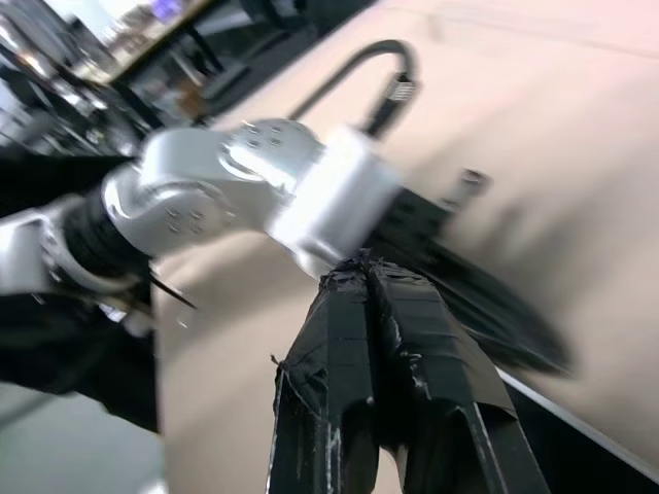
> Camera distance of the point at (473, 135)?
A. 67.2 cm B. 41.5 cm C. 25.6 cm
C. 25.6 cm
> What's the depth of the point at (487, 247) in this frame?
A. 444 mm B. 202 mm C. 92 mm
B. 202 mm
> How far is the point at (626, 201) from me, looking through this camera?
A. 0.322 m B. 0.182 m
B. 0.182 m
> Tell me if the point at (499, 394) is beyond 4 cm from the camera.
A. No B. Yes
B. Yes
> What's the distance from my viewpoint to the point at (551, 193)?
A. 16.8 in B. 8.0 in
B. 8.0 in
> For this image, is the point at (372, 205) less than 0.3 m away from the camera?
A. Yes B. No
A. Yes
